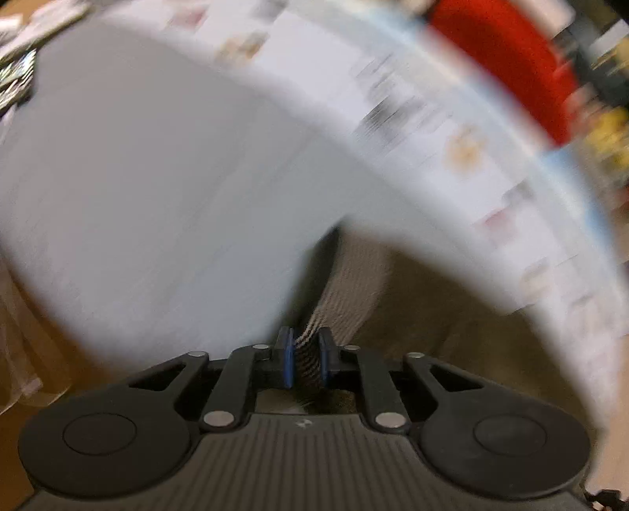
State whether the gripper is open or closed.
The gripper is mostly closed, with its fingers close together on either side of the fabric's edge.
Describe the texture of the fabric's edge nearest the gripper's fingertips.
The edge has a ribbed, knitted texture.
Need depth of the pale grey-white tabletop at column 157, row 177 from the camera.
roughly 23.2 centimeters
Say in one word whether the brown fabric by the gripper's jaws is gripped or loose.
Gripped
